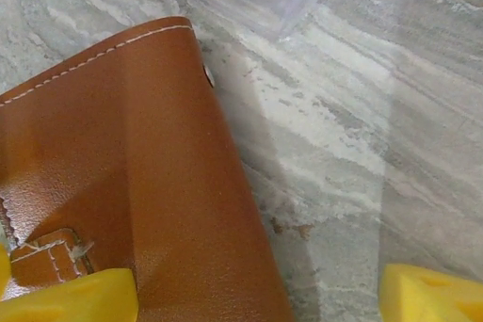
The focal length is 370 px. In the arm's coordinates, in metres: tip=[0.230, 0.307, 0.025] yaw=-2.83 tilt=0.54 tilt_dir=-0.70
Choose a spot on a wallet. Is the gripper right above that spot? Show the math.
Wallet: pixel (139, 172)
Going straight down, the gripper lands at: (257, 283)
Error right in the picture: about -0.026 m
Error up in the picture: about 0.029 m
Picture right, in the arm's axes = (cos(yaw), sin(yaw)) = (cos(-2.83), sin(-2.83)) = (-0.952, -0.307)
Picture up, in the arm's axes = (-sin(yaw), cos(yaw)) = (0.307, -0.952)
Move = error right * picture right + error up * picture up = -0.026 * (-0.952, -0.307) + 0.029 * (0.307, -0.952) = (0.034, -0.020) m
New position = tip + move = (0.230, 0.307) + (0.034, -0.020) = (0.264, 0.287) m
Length of the move = sqrt(0.034^2 + (-0.020)^2) = 0.039 m
Lined up (within 0.02 m)? 0.039 >= 0.02, so no
